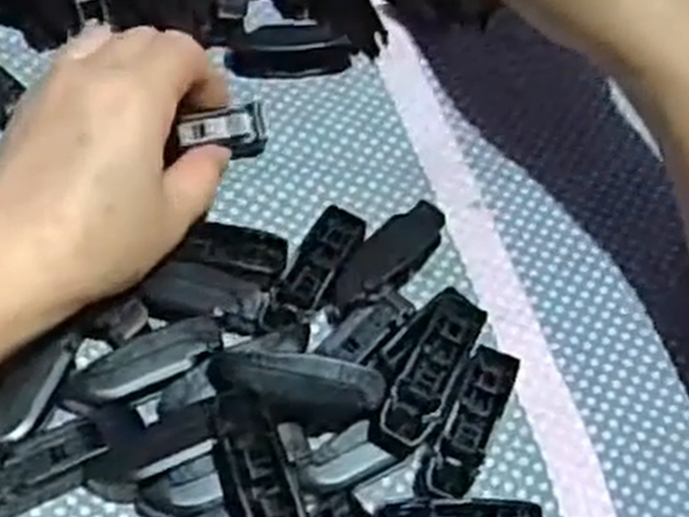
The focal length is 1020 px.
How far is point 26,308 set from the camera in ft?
1.014

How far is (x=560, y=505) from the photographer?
34.3 centimetres

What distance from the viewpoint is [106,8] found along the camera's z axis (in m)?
0.425

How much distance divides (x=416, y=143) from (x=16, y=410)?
0.612 ft

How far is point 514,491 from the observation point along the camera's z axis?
345mm

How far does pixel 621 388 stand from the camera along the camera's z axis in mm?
368

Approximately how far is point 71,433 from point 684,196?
0.726ft

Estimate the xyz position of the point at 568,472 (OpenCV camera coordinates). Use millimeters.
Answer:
(77, 73, 349)

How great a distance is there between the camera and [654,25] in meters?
0.335

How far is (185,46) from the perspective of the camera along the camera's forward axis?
36.0cm

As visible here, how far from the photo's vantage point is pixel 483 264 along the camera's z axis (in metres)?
0.391

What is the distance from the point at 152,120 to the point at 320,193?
87 millimetres

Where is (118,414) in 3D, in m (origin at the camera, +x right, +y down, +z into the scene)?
(-0.075, 0.052, 0.342)

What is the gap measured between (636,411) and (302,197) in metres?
0.148

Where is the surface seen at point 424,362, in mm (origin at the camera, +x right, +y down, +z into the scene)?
(27, 35, 344)

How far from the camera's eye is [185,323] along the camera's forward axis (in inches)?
13.85

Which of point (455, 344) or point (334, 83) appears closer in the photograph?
point (455, 344)

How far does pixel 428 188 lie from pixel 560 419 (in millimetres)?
105

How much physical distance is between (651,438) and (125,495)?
7.15 inches
